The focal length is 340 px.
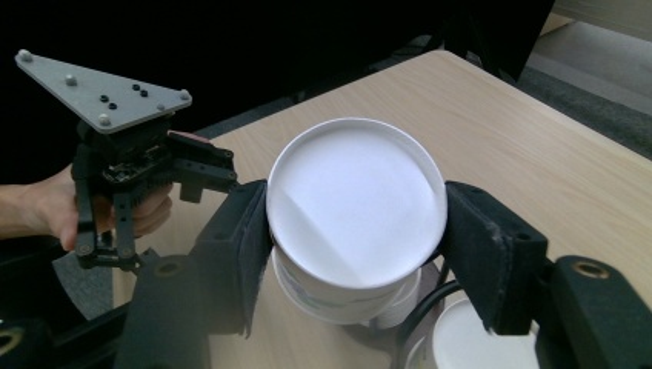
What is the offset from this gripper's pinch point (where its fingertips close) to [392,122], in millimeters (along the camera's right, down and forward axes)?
(89, -96, 374)

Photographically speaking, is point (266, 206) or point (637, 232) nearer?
point (266, 206)

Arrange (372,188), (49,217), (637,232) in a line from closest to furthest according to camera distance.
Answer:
(372,188)
(49,217)
(637,232)

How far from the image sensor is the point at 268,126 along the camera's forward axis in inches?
20.56

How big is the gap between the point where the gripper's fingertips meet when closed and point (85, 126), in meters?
0.19

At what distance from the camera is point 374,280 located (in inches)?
3.24

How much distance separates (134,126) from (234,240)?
18.7cm

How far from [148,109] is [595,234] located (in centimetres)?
41.0

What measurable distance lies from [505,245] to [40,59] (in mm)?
257

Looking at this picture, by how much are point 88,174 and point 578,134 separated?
523mm

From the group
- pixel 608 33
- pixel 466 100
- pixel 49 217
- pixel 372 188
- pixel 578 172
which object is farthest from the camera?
pixel 608 33

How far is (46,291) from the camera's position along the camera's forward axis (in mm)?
422

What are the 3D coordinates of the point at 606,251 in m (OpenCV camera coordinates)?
(0.269, 0.065, 0.317)

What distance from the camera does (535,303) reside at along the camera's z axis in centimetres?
7.1

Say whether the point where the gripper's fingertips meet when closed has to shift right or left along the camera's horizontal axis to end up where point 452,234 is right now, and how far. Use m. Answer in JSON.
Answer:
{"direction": "right", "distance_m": 0.026}

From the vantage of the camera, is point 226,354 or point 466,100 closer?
point 226,354

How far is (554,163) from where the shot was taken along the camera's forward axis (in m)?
0.40

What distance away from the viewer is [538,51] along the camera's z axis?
1580 mm

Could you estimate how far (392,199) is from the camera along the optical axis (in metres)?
0.09

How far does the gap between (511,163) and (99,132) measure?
0.42 meters

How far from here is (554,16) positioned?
162.2 cm

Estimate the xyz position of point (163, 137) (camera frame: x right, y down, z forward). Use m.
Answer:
(-0.117, -0.033, 0.240)

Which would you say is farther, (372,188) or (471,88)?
(471,88)

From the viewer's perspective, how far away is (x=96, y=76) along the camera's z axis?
206 millimetres

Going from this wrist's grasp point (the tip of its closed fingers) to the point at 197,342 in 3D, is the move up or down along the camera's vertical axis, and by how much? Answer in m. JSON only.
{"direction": "down", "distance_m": 0.017}

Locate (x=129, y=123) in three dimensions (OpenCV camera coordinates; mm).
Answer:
(-116, -36, 198)

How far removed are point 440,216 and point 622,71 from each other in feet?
6.16
